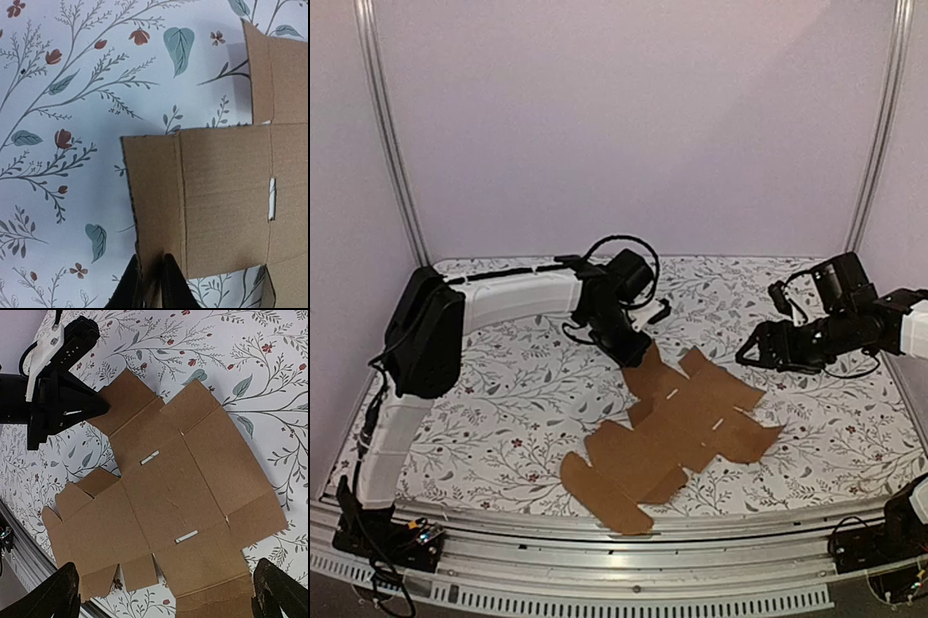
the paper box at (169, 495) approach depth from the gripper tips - 14.8 centimeters
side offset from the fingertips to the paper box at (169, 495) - right 0.7 centimeters
